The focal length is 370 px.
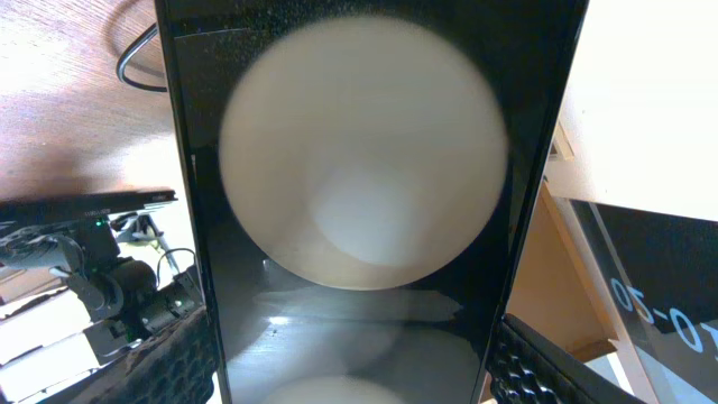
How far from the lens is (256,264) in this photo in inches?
3.24

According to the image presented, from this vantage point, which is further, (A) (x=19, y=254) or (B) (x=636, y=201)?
(B) (x=636, y=201)

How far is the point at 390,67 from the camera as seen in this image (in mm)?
64

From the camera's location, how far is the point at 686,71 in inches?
15.67

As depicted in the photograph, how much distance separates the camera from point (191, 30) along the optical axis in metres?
0.06

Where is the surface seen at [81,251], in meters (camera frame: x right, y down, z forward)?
(-0.366, 0.064, 0.474)

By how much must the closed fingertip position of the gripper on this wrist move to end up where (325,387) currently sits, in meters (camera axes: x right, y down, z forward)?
(-0.008, 0.017, 0.004)

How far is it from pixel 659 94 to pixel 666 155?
89 millimetres

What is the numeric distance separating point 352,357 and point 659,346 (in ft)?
3.56

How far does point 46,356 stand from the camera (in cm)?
49.5

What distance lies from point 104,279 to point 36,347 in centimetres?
14.8

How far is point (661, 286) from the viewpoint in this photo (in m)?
0.75

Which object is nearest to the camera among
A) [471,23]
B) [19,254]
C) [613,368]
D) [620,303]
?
[471,23]

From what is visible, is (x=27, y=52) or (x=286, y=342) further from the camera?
(x=27, y=52)

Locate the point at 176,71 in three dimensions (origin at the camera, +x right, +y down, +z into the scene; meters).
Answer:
(-0.033, -0.024, 0.065)

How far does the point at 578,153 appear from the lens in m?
0.71

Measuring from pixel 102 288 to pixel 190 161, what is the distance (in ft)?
1.67

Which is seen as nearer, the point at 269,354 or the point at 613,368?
the point at 269,354

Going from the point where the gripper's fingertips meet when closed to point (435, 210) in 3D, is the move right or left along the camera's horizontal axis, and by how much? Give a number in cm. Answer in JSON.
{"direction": "right", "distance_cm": 1.7}

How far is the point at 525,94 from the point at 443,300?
0.159 feet

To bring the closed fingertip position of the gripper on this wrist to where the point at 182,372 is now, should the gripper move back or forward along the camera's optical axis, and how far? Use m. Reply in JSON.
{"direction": "back", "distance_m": 0.020}

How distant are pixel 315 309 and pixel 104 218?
1.803 feet

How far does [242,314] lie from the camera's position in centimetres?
8.9

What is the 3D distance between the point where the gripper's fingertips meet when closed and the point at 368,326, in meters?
0.007

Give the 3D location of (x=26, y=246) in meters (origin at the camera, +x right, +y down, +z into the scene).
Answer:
(-0.412, 0.053, 0.445)

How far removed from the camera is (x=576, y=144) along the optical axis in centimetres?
70.7

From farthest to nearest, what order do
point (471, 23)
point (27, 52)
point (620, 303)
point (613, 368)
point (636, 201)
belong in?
point (613, 368) > point (620, 303) > point (636, 201) > point (27, 52) > point (471, 23)
